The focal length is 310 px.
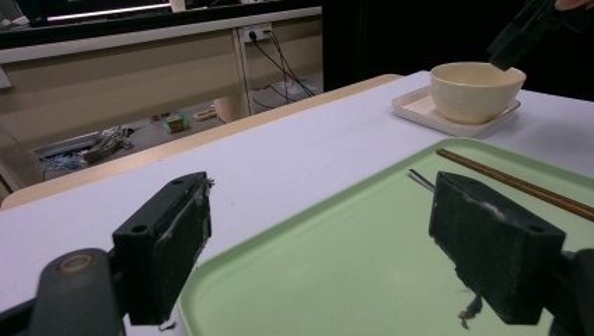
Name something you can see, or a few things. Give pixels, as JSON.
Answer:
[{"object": "small cream plate", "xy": [420, 109]}]

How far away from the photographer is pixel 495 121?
42.4 centimetres

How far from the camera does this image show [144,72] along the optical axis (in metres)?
1.488

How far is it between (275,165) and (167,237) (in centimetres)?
32.2

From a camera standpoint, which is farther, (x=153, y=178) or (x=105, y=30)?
(x=105, y=30)

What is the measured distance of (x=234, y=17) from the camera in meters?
1.559

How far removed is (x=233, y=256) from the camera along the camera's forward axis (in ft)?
0.852

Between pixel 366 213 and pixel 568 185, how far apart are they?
0.707ft

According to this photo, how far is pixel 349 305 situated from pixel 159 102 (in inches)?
64.41

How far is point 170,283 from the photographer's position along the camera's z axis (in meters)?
0.070

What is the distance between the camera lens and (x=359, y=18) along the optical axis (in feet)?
4.267

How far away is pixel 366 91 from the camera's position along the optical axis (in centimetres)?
61.2

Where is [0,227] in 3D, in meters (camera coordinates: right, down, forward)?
(-0.317, 0.063, 0.324)

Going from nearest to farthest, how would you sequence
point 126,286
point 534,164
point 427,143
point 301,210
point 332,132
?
point 126,286
point 301,210
point 534,164
point 427,143
point 332,132

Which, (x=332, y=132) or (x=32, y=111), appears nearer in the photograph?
(x=332, y=132)

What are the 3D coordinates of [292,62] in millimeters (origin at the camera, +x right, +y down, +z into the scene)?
(-29, -657, 1875)

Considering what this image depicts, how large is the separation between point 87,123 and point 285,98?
1.250 meters

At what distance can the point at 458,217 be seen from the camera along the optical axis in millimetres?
84
